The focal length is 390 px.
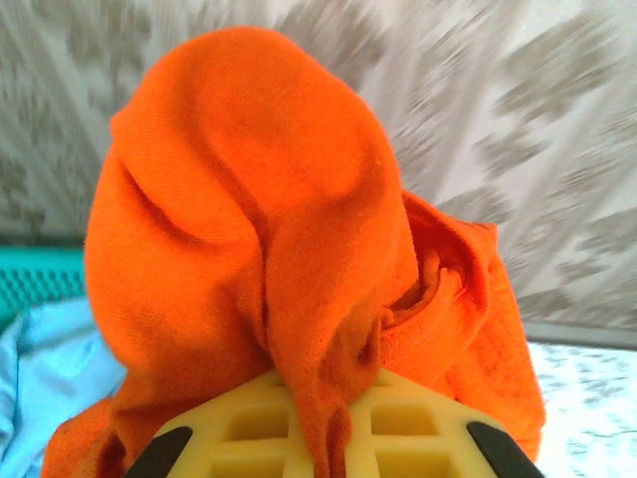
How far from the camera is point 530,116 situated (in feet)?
0.86

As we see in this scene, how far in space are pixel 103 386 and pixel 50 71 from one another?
0.771ft

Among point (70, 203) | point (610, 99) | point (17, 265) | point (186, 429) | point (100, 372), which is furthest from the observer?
point (70, 203)

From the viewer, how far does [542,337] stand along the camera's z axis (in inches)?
18.05

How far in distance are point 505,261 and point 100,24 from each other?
38.9 cm

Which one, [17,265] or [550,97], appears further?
[17,265]

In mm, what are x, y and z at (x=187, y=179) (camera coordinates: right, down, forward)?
(-26, -12, 75)

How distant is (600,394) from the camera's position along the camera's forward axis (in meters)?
0.42

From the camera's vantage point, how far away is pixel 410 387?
7.6 centimetres

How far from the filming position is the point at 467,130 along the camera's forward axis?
0.28 m

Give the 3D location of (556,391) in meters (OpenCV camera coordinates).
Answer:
(0.255, 0.165, 0.416)

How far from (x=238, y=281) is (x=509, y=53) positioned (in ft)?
0.76

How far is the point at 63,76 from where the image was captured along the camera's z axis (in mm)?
258

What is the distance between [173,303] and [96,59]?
24.4cm

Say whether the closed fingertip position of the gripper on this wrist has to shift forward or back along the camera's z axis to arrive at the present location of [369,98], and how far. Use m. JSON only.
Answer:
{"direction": "forward", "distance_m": 0.166}

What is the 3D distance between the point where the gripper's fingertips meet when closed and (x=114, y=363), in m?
0.29

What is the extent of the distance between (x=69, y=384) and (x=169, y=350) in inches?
11.64

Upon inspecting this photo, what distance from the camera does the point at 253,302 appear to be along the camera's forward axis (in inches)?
3.17

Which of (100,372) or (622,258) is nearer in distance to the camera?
(100,372)

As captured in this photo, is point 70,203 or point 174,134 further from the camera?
point 70,203

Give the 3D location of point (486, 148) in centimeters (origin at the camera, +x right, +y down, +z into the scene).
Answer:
(12.2, -6.7, 28.7)

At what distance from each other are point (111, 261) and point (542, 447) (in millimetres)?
449

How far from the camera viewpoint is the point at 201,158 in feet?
0.25

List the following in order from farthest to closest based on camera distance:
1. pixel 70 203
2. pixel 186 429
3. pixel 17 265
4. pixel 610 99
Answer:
pixel 70 203 → pixel 17 265 → pixel 610 99 → pixel 186 429

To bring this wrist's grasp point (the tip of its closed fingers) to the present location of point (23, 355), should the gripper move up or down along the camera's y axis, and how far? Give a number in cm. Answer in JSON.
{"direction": "down", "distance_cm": 6.1}

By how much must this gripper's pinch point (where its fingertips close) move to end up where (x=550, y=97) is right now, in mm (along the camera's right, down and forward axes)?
(148, -128, 157)

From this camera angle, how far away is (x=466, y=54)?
0.23 metres
